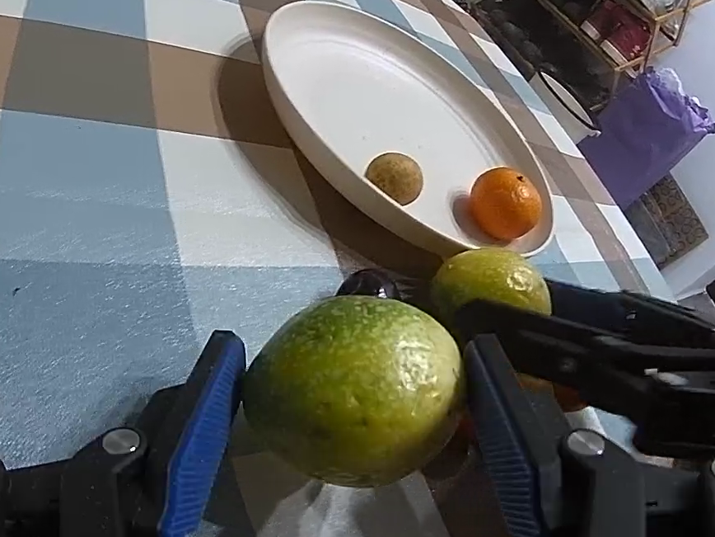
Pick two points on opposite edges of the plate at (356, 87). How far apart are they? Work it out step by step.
True size ≈ 19.0 cm
Opposite edges: (271, 17), (535, 251)
Size in pixels = √((535 − 271)² + (251 − 17)²) = 353 px
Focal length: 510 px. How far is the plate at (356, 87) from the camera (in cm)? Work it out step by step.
Depth = focal length × true size ÷ size in pixels = 510 × 19.0 ÷ 353 = 27.5 cm
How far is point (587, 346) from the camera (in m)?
0.133
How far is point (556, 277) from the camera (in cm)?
30.3
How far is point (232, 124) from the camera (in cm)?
22.2
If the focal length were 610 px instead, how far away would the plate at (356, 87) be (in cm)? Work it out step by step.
Depth = focal length × true size ÷ size in pixels = 610 × 19.0 ÷ 353 = 32.8 cm
